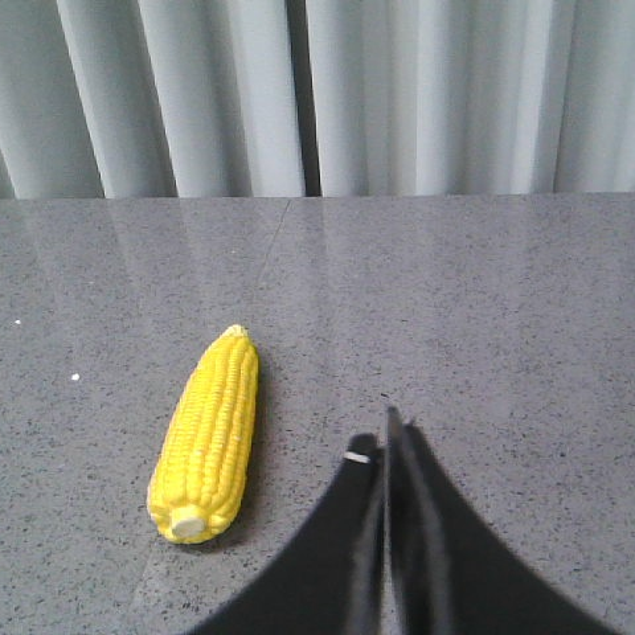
A grasp on the corn requires a jaw opening of about 48 millimeters.
Seen from the camera, the corn lies at a depth of 341 millimeters.
